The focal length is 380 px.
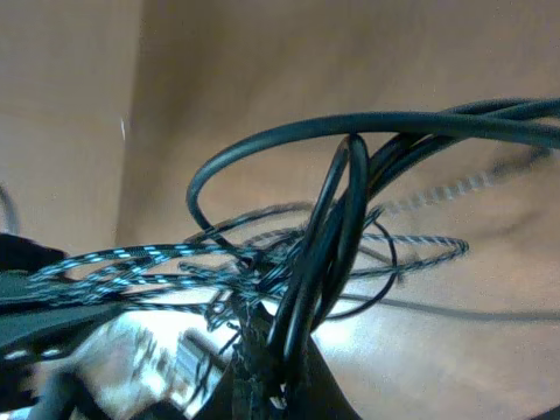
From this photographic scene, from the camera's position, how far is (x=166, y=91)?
0.768 m

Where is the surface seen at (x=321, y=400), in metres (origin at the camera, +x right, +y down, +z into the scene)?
(0.007, 0.030, 0.059)

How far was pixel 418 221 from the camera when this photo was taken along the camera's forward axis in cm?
36.3

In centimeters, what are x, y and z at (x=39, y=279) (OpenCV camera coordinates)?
(-13.7, 3.9, 21.5)

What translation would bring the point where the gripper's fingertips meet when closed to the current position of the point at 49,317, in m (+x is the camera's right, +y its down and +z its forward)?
(-0.127, 0.025, 0.113)

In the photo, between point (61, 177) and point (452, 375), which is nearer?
point (452, 375)

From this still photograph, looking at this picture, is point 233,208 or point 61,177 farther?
point 61,177

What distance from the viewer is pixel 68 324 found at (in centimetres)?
21.5

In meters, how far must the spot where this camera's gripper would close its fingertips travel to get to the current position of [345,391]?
0.360

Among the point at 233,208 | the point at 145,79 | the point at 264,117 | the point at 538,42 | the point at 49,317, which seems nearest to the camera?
the point at 49,317

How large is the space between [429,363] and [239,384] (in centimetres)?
33.5

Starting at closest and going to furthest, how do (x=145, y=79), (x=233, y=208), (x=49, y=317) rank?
(x=49, y=317) → (x=233, y=208) → (x=145, y=79)

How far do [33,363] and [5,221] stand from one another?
650mm

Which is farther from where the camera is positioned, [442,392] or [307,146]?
[307,146]

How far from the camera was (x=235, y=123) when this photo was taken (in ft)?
1.933

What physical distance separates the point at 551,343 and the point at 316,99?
34.2 centimetres

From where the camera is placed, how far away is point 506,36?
31.5 centimetres

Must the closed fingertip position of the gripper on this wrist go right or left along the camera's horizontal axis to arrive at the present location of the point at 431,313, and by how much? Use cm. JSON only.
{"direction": "right", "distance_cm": 13.9}

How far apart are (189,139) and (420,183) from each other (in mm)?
454

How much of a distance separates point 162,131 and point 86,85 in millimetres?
198

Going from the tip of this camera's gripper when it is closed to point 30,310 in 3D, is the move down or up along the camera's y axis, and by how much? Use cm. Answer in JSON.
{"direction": "down", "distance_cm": 2.3}

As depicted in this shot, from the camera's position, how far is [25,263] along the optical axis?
24.9 centimetres

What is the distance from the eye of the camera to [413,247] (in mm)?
364

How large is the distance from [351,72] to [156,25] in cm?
58.7

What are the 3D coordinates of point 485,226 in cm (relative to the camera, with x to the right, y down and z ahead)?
(17.5, 1.4, 31.8)

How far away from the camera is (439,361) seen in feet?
1.113

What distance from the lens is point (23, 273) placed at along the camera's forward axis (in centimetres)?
23.6
